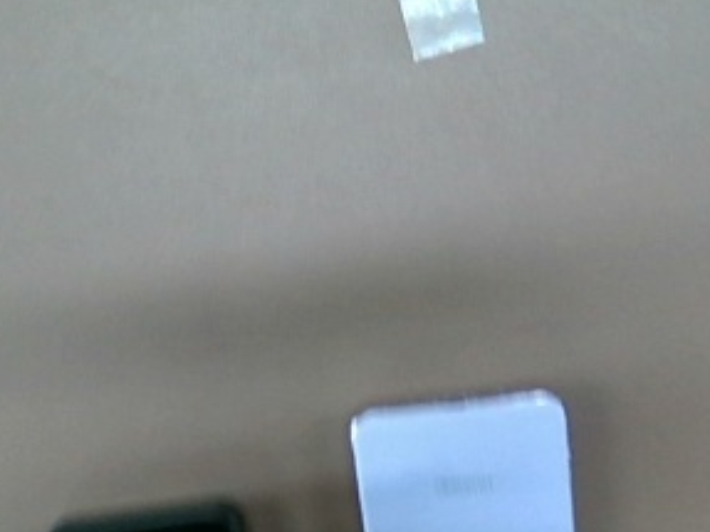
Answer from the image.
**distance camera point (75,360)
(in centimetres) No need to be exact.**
34 centimetres

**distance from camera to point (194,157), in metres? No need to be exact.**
0.33 metres

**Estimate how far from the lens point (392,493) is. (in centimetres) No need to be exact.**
33 centimetres

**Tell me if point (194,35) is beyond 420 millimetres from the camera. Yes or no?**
no

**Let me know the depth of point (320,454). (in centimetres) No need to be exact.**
34 centimetres

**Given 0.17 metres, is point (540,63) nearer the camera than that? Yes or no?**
no

